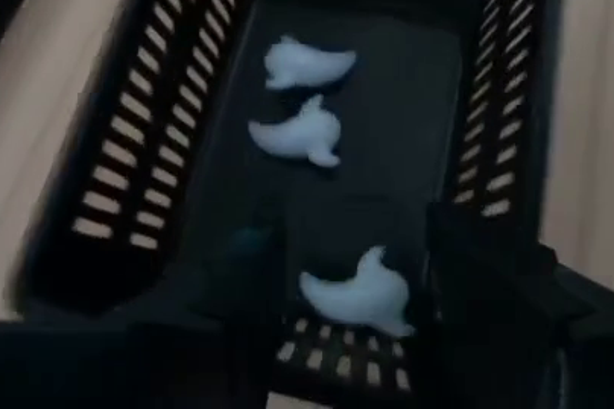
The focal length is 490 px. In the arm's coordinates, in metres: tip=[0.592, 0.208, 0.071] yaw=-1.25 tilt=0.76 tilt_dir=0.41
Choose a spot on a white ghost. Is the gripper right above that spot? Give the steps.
White ghost: at (362, 301)
Spot straight below the gripper: (370, 261)
Gap right in the image ≈ -0.003 m
Gap up in the image ≈ -0.012 m
Image right, in the arm's axes = (cos(yaw), sin(yaw)) = (cos(-1.25), sin(-1.25)) = (0.315, -0.949)
Image up, in the arm's axes = (-sin(yaw), cos(yaw)) = (0.949, 0.315)
Move = gap right · image right + gap up · image up = -0.003 · (0.315, -0.949) + (-0.012) · (0.949, 0.315) = (-0.012, -0.001) m
New position = tip + move = (0.592, 0.208) + (-0.012, -0.001) = (0.580, 0.207) m
Length of the move = √((-0.012)² + (-0.001)²) = 0.012 m
Lined up (within 0.02 m)? 0.012 < 0.02, so yes
